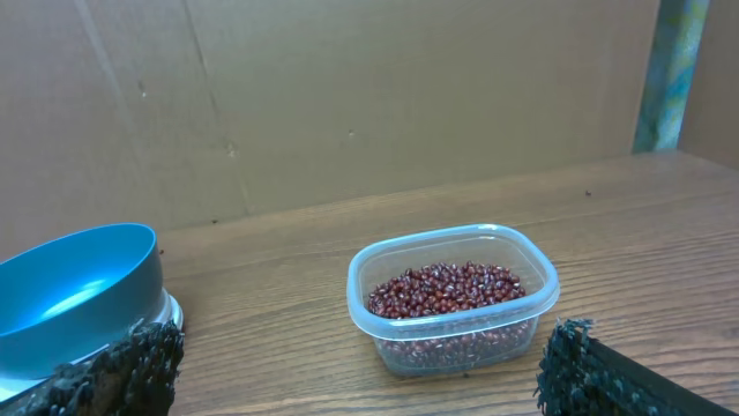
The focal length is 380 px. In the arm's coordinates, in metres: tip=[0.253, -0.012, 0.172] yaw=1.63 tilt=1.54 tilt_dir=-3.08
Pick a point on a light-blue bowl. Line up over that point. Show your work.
Light-blue bowl: pixel (81, 284)
Going straight down, the gripper lands: below the picture
Error right in the picture ≈ -0.330 m
Error up in the picture ≈ 0.248 m
Picture right, in the arm's axes = (cos(yaw), sin(yaw)) = (cos(1.63), sin(1.63)) = (-0.059, 0.998)
Picture up, in the arm's axes = (-sin(yaw), cos(yaw)) = (-0.998, -0.059)
Move = error right * picture right + error up * picture up = -0.330 * (-0.059, 0.998) + 0.248 * (-0.998, -0.059) = (-0.228, -0.344) m
New position = tip + move = (0.253, -0.012) + (-0.228, -0.344) = (0.025, -0.356) m
Distance to move = sqrt((-0.228)^2 + (-0.344)^2) = 0.413 m
Lined up before the move (within 0.02 m)? 0.413 >= 0.02, so no
